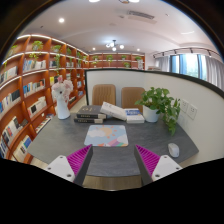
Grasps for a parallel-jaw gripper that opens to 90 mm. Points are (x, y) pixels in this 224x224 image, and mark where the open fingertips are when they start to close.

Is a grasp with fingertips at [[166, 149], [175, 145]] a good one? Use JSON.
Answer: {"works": true}

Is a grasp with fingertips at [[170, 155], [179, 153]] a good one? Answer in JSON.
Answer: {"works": true}

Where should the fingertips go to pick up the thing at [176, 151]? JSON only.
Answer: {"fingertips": [[168, 154], [179, 151]]}

